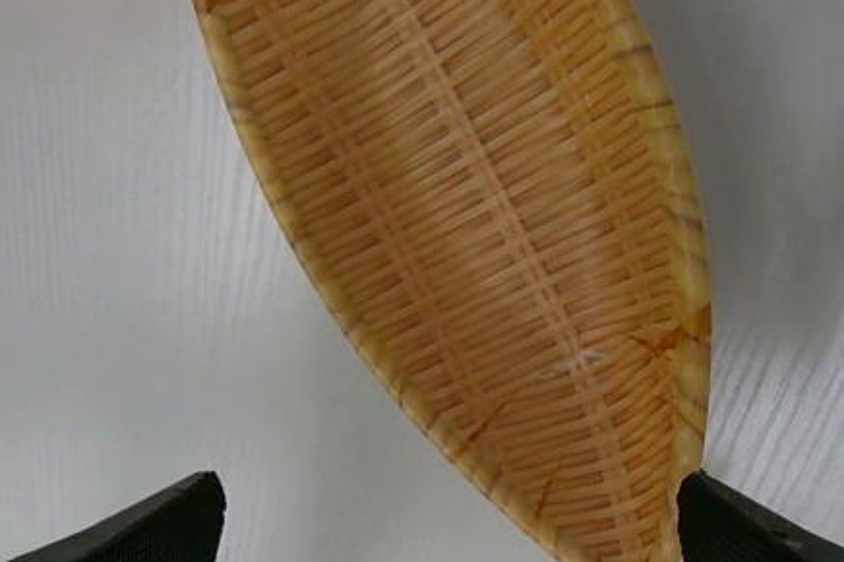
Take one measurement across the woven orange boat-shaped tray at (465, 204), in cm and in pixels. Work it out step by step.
Actual size ≈ 10.0 cm
Edge pixels: (347, 337), (696, 187)
Apparent size = √((696 - 347)² + (337 - 187)²) = 380 px
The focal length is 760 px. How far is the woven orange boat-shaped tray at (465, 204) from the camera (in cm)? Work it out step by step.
Distance from the camera = focal length · actual size / apparent size = 760 · 10.0 / 380 = 20.0 cm
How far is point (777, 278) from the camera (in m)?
0.201
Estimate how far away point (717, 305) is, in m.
0.209
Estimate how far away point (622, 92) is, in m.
0.175
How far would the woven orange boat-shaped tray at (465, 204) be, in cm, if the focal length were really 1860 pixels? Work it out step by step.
Distance from the camera = focal length · actual size / apparent size = 1860 · 10.0 / 380 = 48.9 cm
